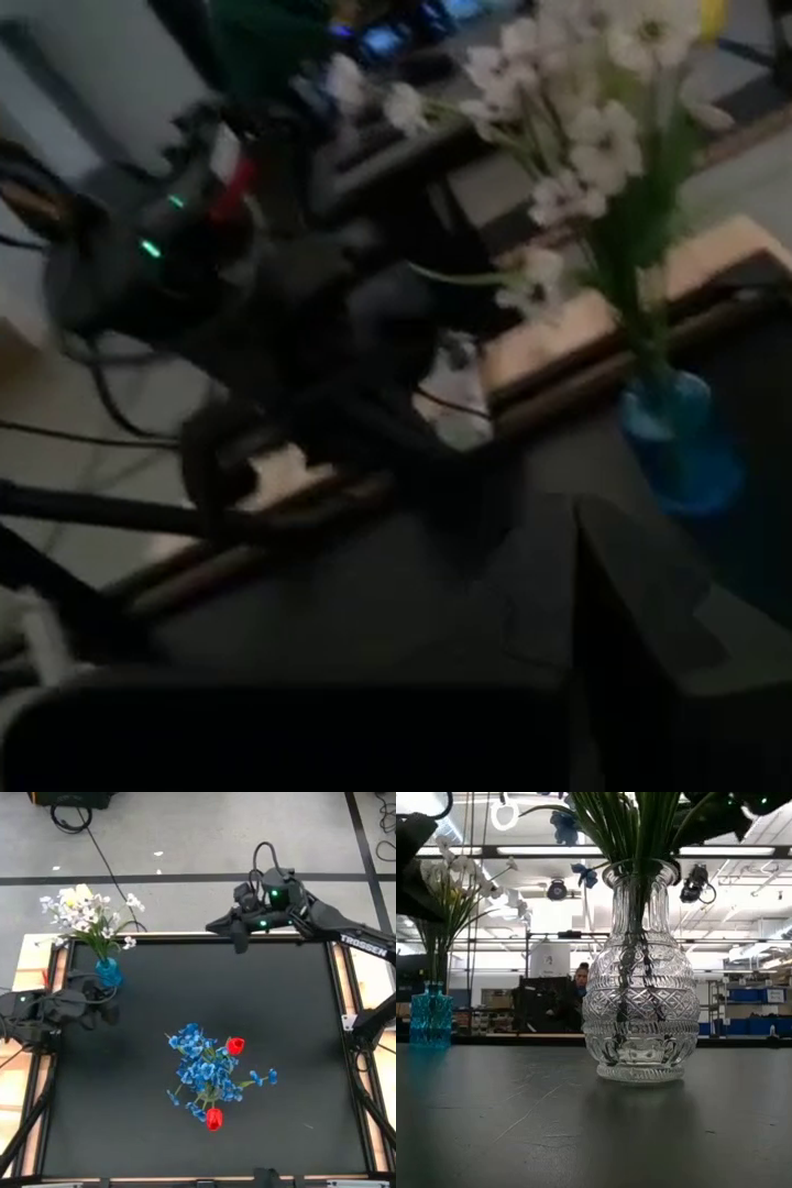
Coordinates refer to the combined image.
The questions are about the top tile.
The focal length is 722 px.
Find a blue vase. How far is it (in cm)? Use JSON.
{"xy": [681, 443], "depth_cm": 46.5}
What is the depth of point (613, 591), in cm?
7.5
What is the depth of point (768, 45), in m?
3.209
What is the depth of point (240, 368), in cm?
40.1
